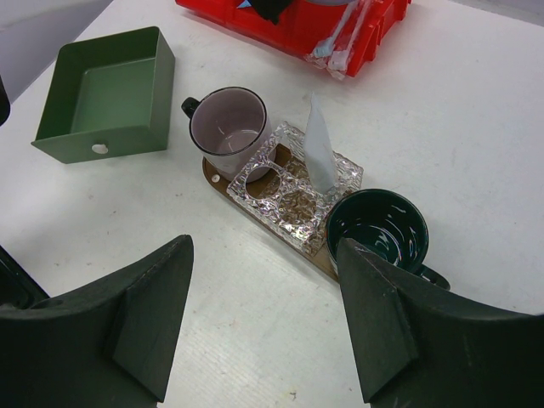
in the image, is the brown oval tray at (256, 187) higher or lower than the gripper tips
higher
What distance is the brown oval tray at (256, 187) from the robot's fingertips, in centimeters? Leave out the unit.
19.7
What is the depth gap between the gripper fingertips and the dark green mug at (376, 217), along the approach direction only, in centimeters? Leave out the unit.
12.9
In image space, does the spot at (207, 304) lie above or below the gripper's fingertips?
below
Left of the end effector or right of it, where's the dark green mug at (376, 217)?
right
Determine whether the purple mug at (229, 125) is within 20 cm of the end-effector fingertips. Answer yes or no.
no
